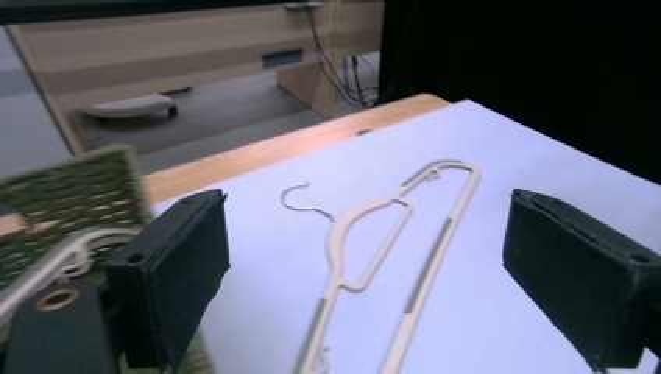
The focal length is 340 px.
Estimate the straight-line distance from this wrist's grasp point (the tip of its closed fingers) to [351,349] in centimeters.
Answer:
21.2

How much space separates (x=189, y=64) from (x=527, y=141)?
1.258 metres

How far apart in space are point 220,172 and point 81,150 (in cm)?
114.6

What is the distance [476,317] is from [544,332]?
0.060m

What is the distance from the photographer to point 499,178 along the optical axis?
48.5 cm

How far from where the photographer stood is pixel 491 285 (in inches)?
13.36

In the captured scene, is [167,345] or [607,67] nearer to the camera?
[167,345]

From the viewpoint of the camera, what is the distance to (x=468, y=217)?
0.418m

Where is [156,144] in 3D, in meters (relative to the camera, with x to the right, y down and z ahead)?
(-0.832, -0.205, 1.609)

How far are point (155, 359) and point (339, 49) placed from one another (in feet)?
5.867

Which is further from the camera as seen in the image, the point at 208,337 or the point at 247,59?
the point at 247,59

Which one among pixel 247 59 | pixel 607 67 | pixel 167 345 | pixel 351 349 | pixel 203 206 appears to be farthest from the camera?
pixel 247 59

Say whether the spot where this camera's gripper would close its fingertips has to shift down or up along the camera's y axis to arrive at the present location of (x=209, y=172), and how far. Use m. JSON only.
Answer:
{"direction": "up", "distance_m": 0.029}

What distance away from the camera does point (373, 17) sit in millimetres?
1709

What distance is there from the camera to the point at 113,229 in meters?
0.309

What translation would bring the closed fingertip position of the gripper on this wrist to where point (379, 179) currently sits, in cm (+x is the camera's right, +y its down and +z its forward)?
(5.7, -1.7, 35.4)

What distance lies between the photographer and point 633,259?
0.201ft

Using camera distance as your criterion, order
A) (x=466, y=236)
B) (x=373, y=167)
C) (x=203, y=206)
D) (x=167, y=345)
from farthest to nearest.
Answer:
1. (x=373, y=167)
2. (x=466, y=236)
3. (x=203, y=206)
4. (x=167, y=345)

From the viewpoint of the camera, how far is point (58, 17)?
78.4cm

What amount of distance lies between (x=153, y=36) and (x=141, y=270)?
143.1 centimetres

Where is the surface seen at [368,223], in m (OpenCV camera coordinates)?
(0.045, 0.043, 0.401)

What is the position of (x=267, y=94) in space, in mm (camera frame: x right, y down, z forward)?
(-396, -579, 2107)

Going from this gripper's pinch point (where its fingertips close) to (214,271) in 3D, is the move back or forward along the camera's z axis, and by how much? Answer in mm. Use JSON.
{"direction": "back", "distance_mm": 26}

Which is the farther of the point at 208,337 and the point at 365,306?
the point at 365,306

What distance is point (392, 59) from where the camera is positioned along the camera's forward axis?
5.140ft

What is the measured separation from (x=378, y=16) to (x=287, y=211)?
1.619m

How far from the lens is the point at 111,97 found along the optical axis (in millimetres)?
1248
